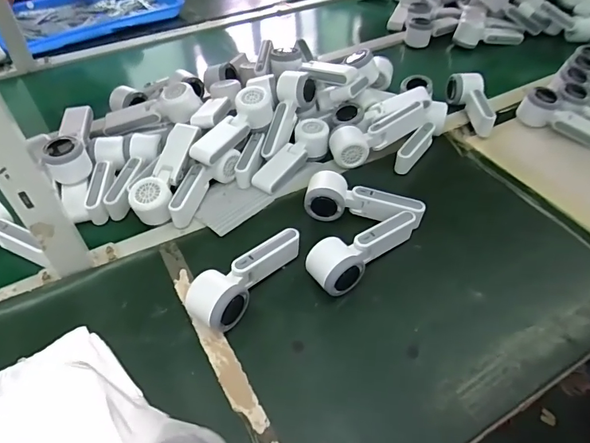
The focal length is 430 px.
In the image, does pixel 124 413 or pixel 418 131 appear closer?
pixel 124 413

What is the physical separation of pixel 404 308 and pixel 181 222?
333 millimetres

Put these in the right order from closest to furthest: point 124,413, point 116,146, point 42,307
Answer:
point 124,413
point 42,307
point 116,146

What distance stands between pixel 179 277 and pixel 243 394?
181 mm

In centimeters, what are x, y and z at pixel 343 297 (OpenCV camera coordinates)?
(6.1, 9.6, 54.2)

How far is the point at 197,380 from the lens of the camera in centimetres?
47.1

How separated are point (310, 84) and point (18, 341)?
563mm

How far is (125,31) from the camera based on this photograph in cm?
110.5

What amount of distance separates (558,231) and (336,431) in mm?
416

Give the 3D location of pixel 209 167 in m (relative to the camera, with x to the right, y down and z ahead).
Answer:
(-0.132, -0.083, 0.663)

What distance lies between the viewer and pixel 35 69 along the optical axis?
0.998 m

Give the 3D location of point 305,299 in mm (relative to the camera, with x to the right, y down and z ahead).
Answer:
(14, 100, 546)

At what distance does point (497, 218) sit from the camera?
0.666 metres

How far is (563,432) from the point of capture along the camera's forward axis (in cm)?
106.1

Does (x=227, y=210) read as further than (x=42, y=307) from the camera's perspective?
Yes

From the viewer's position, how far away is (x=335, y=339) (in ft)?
1.641

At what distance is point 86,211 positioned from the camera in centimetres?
63.4

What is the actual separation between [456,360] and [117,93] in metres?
0.714

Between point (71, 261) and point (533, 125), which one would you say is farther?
point (533, 125)

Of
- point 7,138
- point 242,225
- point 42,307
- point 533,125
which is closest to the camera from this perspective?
point 7,138

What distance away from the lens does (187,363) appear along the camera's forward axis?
48.4 centimetres

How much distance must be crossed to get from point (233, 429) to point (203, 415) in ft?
0.114

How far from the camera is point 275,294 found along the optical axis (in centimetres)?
55.2
